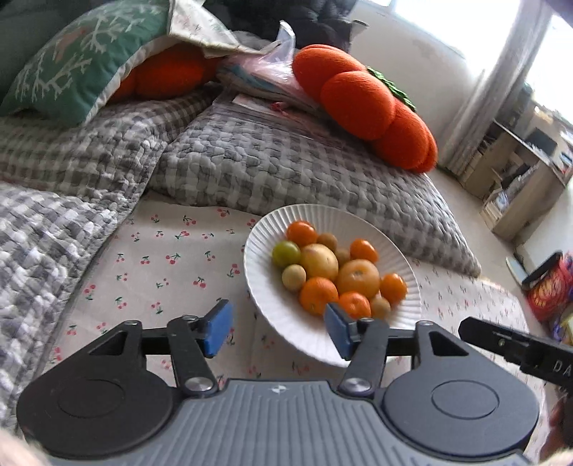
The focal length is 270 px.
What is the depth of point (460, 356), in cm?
6.5
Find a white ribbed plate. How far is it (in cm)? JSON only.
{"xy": [301, 329], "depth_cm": 23.6}
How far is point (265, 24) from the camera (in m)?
0.754
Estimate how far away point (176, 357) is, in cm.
7.2
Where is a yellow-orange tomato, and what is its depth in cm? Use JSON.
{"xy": [393, 287], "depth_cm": 27.3}
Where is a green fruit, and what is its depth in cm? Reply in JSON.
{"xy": [285, 253], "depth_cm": 27.1}
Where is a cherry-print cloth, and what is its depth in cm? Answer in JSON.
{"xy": [172, 259], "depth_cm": 28.0}
